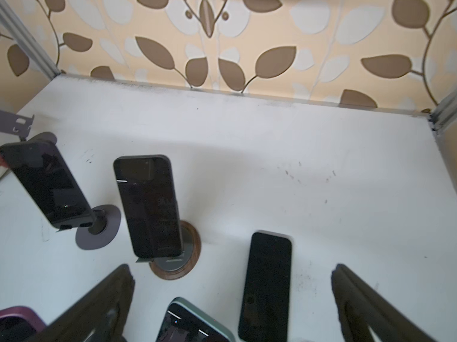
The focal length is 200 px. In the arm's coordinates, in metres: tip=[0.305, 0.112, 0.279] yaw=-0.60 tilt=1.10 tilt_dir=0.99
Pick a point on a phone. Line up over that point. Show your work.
Phone: pixel (264, 320)
Spot straight below the gripper: (238, 305)
Error right in the image ≈ 0.038 m
Error up in the image ≈ -0.018 m
Image right, in the arm's axes = (cos(yaw), sin(yaw)) = (cos(-0.60), sin(-0.60)) = (0.825, -0.565)
Image up, in the arm's axes = (-sin(yaw), cos(yaw)) = (0.565, 0.825)
Move = error right × image right + error up × image up = 0.038 × (0.825, -0.565) + (-0.018) × (0.565, 0.825) = (0.021, -0.036) m
Target = tip + move = (0.305, 0.112) + (0.021, -0.036) = (0.326, 0.076) m
Distance to move = √(0.021² + (-0.036)²) = 0.042 m
Already lined up (within 0.02 m)? 0.042 ≥ 0.02, so no
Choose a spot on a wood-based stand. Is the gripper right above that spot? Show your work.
Wood-based stand: pixel (170, 267)
Spot straight below the gripper: (238, 305)
Error right in the image ≈ -0.111 m
Error up in the image ≈ 0.049 m
Image right, in the arm's axes = (cos(yaw), sin(yaw)) = (cos(-0.60), sin(-0.60)) = (0.825, -0.565)
Image up, in the arm's axes = (-sin(yaw), cos(yaw)) = (0.565, 0.825)
Move = error right × image right + error up × image up = -0.111 × (0.825, -0.565) + 0.049 × (0.565, 0.825) = (-0.064, 0.103) m
Target = tip + move = (0.305, 0.112) + (-0.064, 0.103) = (0.241, 0.215) m
Distance to move = √((-0.064)² + 0.103²) = 0.121 m
Lined up (within 0.02 m)? 0.121 ≥ 0.02, so no
